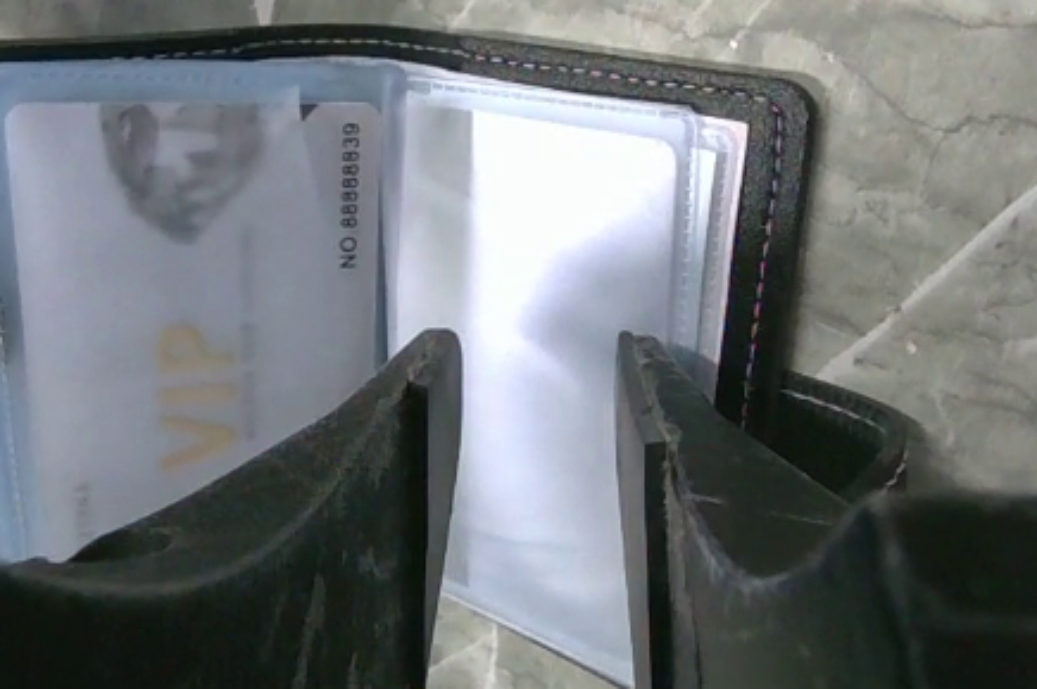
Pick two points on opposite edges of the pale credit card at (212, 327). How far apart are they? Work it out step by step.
Actual size ~ 5.7 cm
Endpoints: (3, 330), (374, 326)
Size in pixels = sqrt((374 - 3)**2 + (330 - 326)**2) = 371 px
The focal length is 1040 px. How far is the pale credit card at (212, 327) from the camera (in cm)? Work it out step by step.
Depth = focal length * actual size / size in pixels = 1040 * 5.7 / 371 = 16.0 cm
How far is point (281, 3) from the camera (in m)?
0.19
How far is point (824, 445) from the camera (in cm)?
14.5
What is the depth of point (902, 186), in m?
0.13
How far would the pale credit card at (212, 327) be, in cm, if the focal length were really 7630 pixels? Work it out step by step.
Depth = focal length * actual size / size in pixels = 7630 * 5.7 / 371 = 117.2 cm
